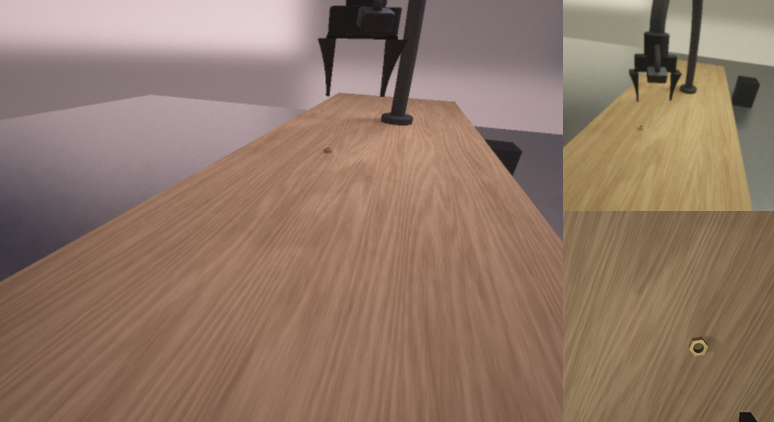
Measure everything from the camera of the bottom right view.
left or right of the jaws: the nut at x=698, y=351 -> Right, that's it.
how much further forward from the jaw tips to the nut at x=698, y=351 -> 10.5cm more.
